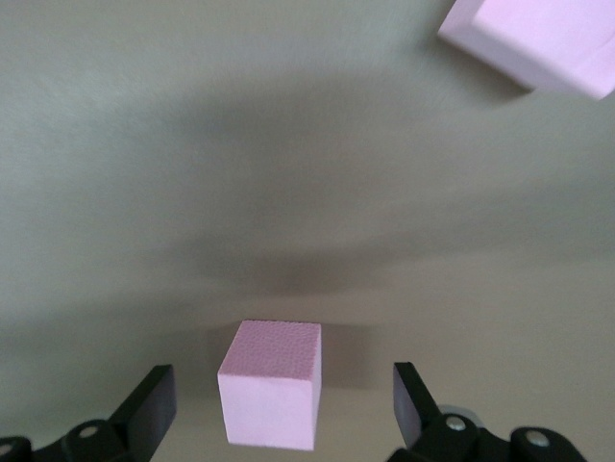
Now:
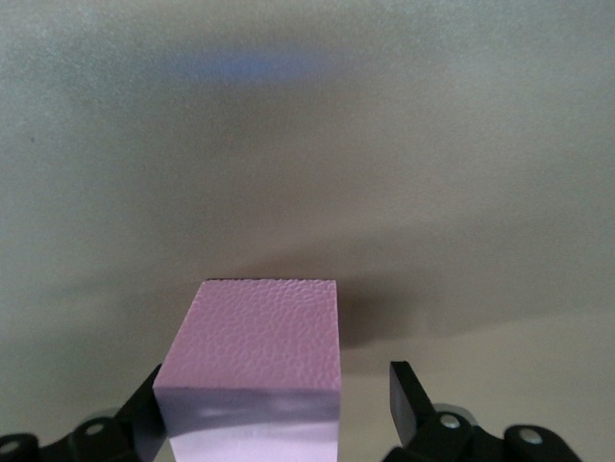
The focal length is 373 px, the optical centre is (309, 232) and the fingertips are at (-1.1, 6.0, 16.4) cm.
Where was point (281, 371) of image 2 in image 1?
[284, 370]
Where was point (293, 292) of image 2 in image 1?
[294, 329]
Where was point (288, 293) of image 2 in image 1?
[291, 329]
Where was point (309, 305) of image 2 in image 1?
[303, 337]
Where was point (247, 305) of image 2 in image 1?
[267, 335]
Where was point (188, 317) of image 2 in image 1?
[235, 340]
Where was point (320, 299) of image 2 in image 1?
[309, 334]
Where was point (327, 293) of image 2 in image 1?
[314, 330]
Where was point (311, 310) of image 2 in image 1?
[303, 340]
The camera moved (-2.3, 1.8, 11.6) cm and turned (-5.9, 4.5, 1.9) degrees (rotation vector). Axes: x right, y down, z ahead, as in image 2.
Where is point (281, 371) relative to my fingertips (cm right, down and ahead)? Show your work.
Match in image 1: (284, 370)
Lens distortion: small
With the camera's turn undone = (284, 370) rotated by (5.9, -4.5, -1.9) degrees = (259, 330)
Disparity in y = 330 - 371 = -41 px
Pixels from centre = 330 - 232 = 98 px
Depth = (focal length * move down - pixels from centre * move ahead) / disparity = (373 * 1.8 - 98 * 11.6) / (-41) = (671.4 - 1136.8) / (-41) = -465.4 / (-41) = 11.4 cm
Right of the camera = (x - centre x) * depth / focal length = (281 - 309) * 11.4 / 373 = -0.9 cm
Down from the camera = (y - centre y) * depth / focal length = (371 - 232) * 11.4 / 373 = 4.2 cm
From the fingertips = (right, down, depth) - fingertips = (-0.9, 4.2, 11.4) - (-1.1, 6.0, 16.4) = (0.2, -1.8, -5.0) cm
Is that point where the fingertips would close? no
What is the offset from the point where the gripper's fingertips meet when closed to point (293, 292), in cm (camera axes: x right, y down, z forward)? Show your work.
Match in image 1: (294, 329)
Lens distortion: small
With the camera's turn undone = (294, 329) rotated by (5.9, -4.5, -1.9) degrees = (268, 290)
Disparity in x = 268 - 293 = -25 px
Pixels from centre = 268 - 309 = -41 px
Depth = (focal length * move right - pixels from centre * move ahead) / disparity = (373 * (-2.3) - (-41) * 11.6) / (-25) = (-857.9 - (-475.6)) / (-25) = -382.3 / (-25) = 15.3 cm
Right of the camera = (x - centre x) * depth / focal length = (293 - 309) * 15.3 / 373 = -0.7 cm
Down from the camera = (y - centre y) * depth / focal length = (292 - 232) * 15.3 / 373 = 2.5 cm
From the fingertips = (right, down, depth) - fingertips = (-0.7, 2.5, 15.3) - (-1.1, 6.0, 16.4) = (0.4, -3.5, -1.1) cm
Is that point where the fingertips would close? no
